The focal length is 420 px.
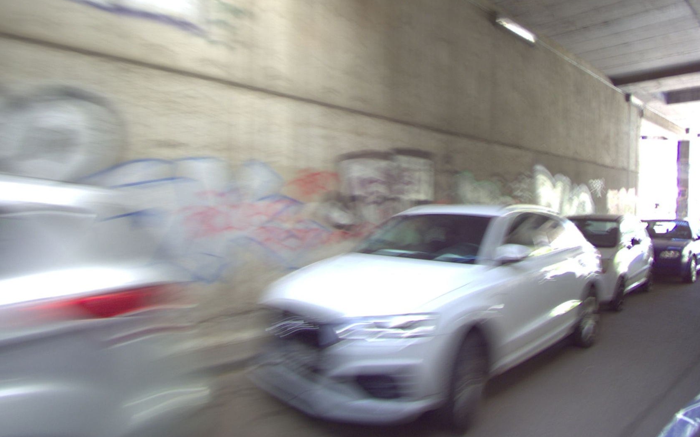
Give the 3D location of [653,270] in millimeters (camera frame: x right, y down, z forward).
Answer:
(6016, 985, 8167)

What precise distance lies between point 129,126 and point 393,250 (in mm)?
2647

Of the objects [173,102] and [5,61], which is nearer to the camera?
[5,61]

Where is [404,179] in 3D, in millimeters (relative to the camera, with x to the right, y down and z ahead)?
(822, -573, 6231)

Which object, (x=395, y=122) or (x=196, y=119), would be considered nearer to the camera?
(x=196, y=119)

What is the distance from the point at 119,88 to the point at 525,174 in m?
7.53

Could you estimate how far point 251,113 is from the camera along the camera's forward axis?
15.0 feet

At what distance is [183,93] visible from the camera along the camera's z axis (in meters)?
4.11

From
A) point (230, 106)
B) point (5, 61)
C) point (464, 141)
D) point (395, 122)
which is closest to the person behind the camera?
point (5, 61)

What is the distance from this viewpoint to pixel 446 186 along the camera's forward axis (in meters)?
6.88

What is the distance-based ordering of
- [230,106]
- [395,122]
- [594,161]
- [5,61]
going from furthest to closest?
[594,161], [395,122], [230,106], [5,61]

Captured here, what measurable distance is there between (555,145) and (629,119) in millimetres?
5423

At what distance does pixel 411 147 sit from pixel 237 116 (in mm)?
2807

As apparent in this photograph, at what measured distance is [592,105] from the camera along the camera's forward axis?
35.6 ft

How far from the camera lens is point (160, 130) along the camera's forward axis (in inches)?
156

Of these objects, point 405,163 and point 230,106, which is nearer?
point 230,106

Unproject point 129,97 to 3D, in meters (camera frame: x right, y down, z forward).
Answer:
(-2.01, -1.06, 3.80)

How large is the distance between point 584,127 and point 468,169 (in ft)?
17.8

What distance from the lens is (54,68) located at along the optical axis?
3.43 metres

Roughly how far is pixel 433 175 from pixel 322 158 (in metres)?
2.22

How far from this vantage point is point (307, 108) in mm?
5061

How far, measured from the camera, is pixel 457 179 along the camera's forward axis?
23.2 ft

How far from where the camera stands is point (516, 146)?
835 cm
